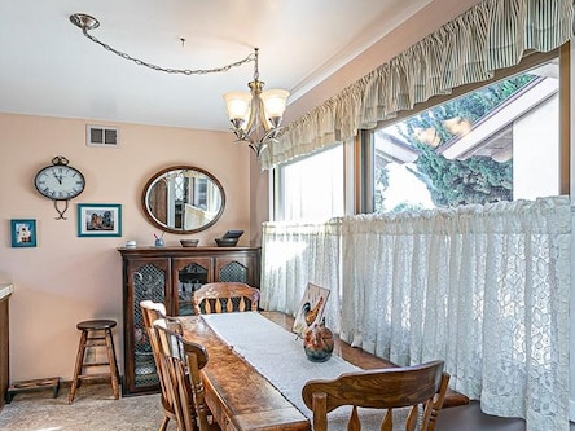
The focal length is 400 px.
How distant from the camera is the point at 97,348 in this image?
11.7 ft

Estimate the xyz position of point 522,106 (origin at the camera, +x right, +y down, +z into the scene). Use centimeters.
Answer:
(87, -40, 162)

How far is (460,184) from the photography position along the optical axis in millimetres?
1871

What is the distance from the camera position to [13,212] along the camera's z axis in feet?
11.2

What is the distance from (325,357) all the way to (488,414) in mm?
624

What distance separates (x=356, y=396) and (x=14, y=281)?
354 cm

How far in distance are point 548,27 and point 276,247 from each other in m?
2.23

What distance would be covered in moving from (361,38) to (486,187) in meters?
1.11

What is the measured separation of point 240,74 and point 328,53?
63 centimetres

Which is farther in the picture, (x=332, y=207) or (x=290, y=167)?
(x=290, y=167)

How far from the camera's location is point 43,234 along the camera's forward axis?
350 centimetres

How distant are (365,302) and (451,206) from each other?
0.64 meters

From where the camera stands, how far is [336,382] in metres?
1.02

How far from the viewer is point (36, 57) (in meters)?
2.42

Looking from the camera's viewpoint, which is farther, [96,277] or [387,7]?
[96,277]

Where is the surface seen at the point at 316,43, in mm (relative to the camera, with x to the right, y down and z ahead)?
(156, -982, 2386)

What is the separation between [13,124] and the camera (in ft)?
11.4

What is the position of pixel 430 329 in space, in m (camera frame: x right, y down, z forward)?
(0.58, 0.47, 1.69)

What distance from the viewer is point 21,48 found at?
2.29 meters

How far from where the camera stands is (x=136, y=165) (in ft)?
12.7

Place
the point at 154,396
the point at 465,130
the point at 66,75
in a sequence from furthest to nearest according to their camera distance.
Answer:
the point at 154,396
the point at 66,75
the point at 465,130

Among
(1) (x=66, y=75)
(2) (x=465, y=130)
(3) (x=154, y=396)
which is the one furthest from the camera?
(3) (x=154, y=396)

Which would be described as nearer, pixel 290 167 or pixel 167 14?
pixel 167 14
